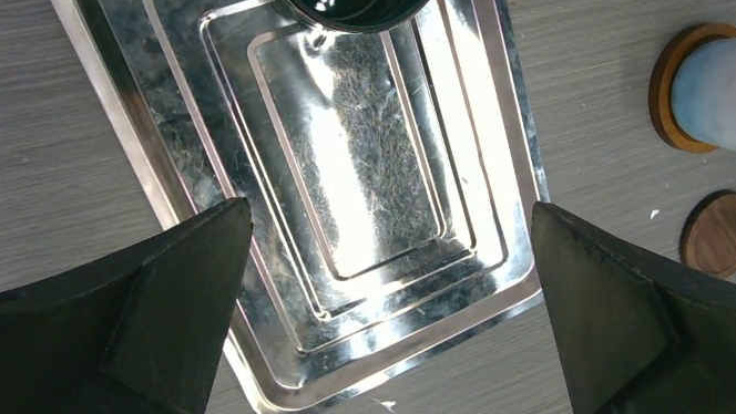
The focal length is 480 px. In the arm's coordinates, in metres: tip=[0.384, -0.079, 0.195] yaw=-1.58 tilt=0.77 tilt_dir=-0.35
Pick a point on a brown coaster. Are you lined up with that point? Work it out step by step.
Brown coaster: pixel (719, 234)
Spot straight below the gripper: (312, 138)
Gap right in the image ≈ 0.376 m
Gap up in the image ≈ -0.107 m
Image right, in the arm's axes = (cos(yaw), sin(yaw)) = (cos(-1.58), sin(-1.58)) = (-0.009, -1.000)
Image up, in the arm's axes = (-sin(yaw), cos(yaw)) = (1.000, -0.009)
Move = gap right × image right + gap up × image up = 0.376 × (-0.009, -1.000) + (-0.107) × (1.000, -0.009) = (-0.110, -0.375) m
New position = tip + move = (0.384, -0.079) + (-0.110, -0.375) = (0.274, -0.454) m
Distance to move = √((-0.110)² + (-0.375)²) = 0.391 m
Lined up (within 0.02 m)? 0.391 ≥ 0.02, so no
